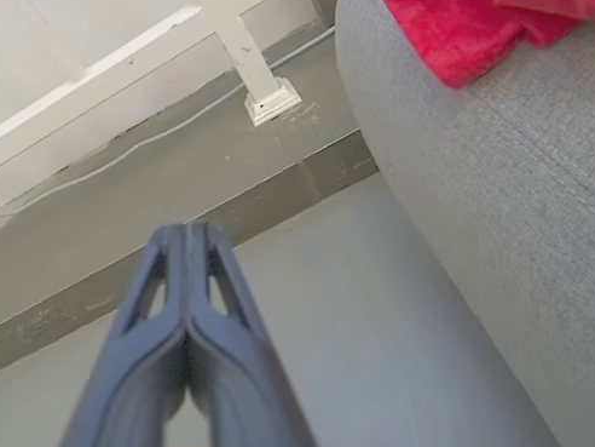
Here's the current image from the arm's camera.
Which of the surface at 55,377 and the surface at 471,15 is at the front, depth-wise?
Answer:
the surface at 471,15
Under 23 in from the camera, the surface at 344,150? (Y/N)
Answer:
N
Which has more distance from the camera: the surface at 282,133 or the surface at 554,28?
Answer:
the surface at 282,133
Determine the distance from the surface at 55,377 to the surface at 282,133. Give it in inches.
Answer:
18.0 in
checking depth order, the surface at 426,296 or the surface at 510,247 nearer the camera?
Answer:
the surface at 510,247
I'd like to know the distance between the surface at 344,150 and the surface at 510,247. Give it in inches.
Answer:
18.4 in
